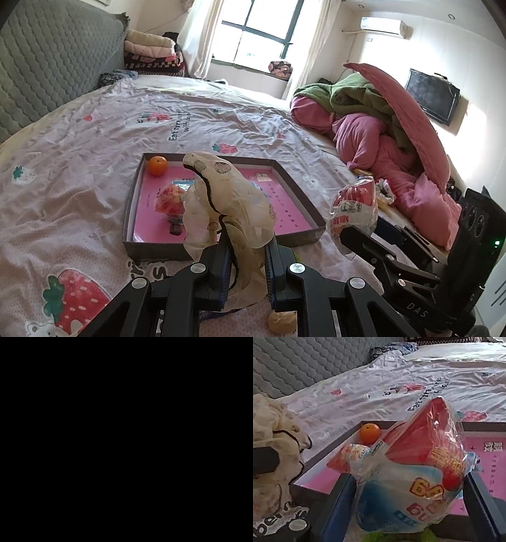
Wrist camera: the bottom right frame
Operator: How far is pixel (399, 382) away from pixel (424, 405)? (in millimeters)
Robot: 689
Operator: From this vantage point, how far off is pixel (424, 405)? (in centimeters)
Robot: 11.4
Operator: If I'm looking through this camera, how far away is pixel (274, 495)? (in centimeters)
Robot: 16.9
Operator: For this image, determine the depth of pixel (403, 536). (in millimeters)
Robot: 228
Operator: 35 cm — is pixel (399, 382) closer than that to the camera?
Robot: No.
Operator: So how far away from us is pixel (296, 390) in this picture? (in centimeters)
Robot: 100.3
